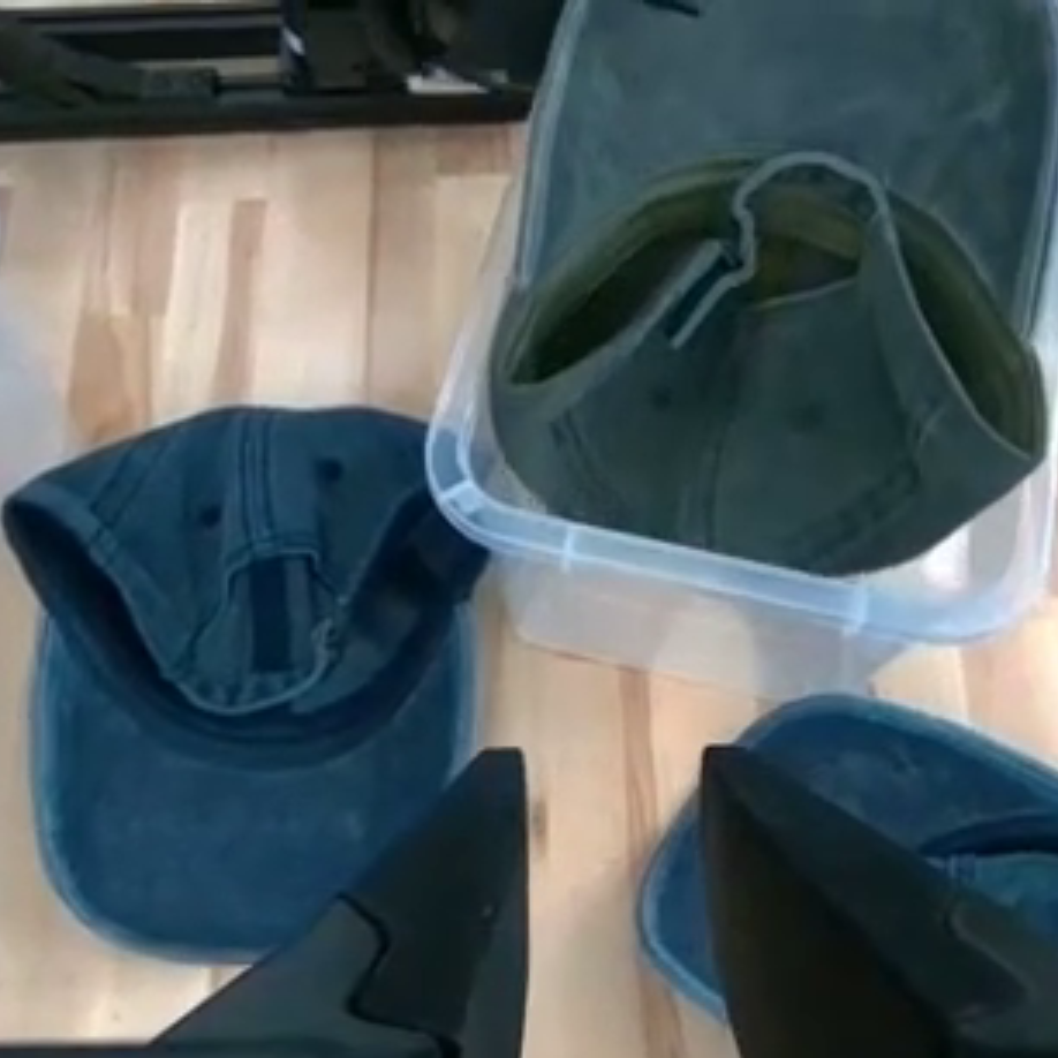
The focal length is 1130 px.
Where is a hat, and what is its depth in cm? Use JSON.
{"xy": [250, 568], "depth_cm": 47.0}
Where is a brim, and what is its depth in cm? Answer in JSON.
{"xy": [205, 848], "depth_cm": 43.4}
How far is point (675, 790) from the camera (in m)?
0.454
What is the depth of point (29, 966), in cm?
43.0
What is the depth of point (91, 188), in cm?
57.5
